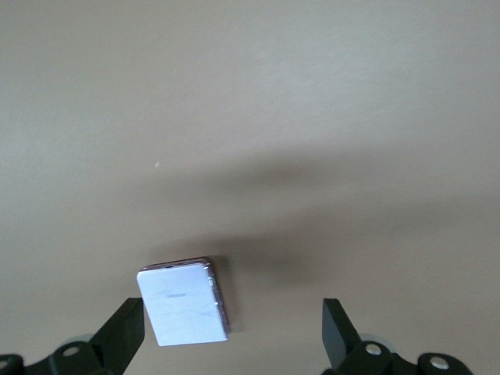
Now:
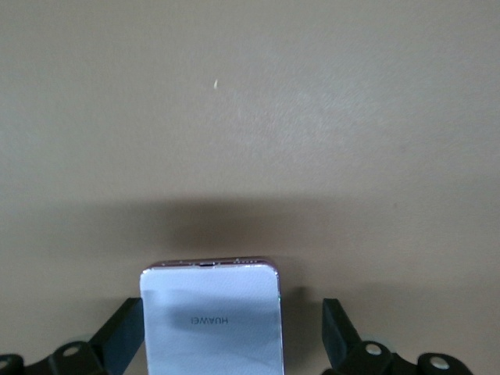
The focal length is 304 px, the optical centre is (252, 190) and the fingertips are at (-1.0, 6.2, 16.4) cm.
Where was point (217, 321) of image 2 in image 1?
[180, 295]
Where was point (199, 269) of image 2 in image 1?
[166, 269]
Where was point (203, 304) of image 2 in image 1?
[171, 287]
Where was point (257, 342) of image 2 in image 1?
[203, 304]
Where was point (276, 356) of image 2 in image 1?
[214, 311]
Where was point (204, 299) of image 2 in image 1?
[171, 285]
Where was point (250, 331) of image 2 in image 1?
[198, 299]
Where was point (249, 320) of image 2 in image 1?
[196, 293]
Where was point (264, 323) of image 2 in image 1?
[204, 294]
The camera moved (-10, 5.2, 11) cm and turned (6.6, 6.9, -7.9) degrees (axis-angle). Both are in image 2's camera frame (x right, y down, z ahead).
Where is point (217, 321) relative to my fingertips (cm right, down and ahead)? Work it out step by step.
Same point in image 1: (180, 295)
Lens distortion: small
Without the rotation = (180, 295) rotated by (-6.6, -6.9, 7.9) degrees = (118, 326)
Shift in x = 118 - 217 = -99 px
Pixels from centre = 118 - 252 = -134 px
Depth = (focal length × move right - pixels from centre × move ahead) / shift = (304 × (-10) - (-134) × 11) / (-99) = (-3040 - (-1474)) / (-99) = -1566 / (-99) = 15.8 cm
Right of the camera = (x - centre x) × depth / focal length = (217 - 252) × 15.8 / 304 = -1.8 cm
Down from the camera = (y - centre y) × depth / focal length = (321 - 190) × 15.8 / 304 = 6.8 cm
Offset = (right, down, depth) - fingertips = (-1.8, 6.8, 15.8) - (-1.0, 6.2, 16.4) = (-0.8, 0.6, -0.6) cm
Is that point where the fingertips would close? yes
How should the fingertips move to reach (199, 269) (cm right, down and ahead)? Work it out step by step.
Same point in image 1: (166, 269)
Lens distortion: small
Without the rotation = (166, 269) rotated by (-6.6, -6.9, 7.9) degrees = (107, 296)
Shift in x = 107 - 199 = -92 px
Pixels from centre = 107 - 252 = -145 px
Depth = (focal length × move right - pixels from centre × move ahead) / shift = (304 × (-10) - (-145) × 11) / (-92) = (-3040 - (-1595)) / (-92) = -1445 / (-92) = 15.7 cm
Right of the camera = (x - centre x) × depth / focal length = (199 - 252) × 15.7 / 304 = -2.7 cm
Down from the camera = (y - centre y) × depth / focal length = (269 - 190) × 15.7 / 304 = 4.1 cm
Offset = (right, down, depth) - fingertips = (-2.7, 4.1, 15.7) - (-1.0, 6.2, 16.4) = (-1.7, -2.1, -0.7) cm
Is that point where the fingertips would close? no
